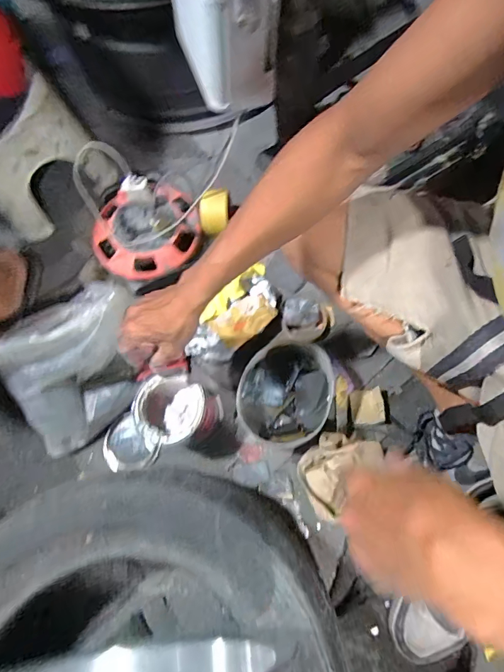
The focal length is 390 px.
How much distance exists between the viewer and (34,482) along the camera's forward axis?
2.316ft

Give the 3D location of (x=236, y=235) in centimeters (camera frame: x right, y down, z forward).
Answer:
(-1.4, -11.0, 41.3)

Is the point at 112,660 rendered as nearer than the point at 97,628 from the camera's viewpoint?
Yes

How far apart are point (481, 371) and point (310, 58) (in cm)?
52.9

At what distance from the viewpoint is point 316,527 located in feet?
2.109

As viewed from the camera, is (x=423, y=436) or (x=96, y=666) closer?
(x=96, y=666)

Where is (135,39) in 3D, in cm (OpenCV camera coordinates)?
(-21.5, -56.0, 70.7)

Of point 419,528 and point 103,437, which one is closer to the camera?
point 419,528

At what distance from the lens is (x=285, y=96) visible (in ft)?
2.026

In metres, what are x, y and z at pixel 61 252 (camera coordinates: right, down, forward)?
(-0.383, -0.177, 0.820)

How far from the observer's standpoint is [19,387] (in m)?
0.642

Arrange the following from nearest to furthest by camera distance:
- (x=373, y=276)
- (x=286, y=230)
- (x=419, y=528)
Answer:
1. (x=419, y=528)
2. (x=286, y=230)
3. (x=373, y=276)

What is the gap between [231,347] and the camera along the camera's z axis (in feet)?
2.286

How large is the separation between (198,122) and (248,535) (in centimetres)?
83.6

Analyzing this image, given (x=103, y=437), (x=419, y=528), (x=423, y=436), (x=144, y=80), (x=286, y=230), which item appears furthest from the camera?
(x=144, y=80)

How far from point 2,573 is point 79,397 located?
0.790 ft

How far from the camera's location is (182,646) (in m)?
0.531

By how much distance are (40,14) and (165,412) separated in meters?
0.991

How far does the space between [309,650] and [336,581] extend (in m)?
0.163

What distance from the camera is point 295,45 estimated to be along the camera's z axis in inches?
21.30

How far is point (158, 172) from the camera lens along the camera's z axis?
2.711ft

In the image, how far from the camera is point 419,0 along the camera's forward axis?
2.108 ft

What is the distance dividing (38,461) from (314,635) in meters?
0.511
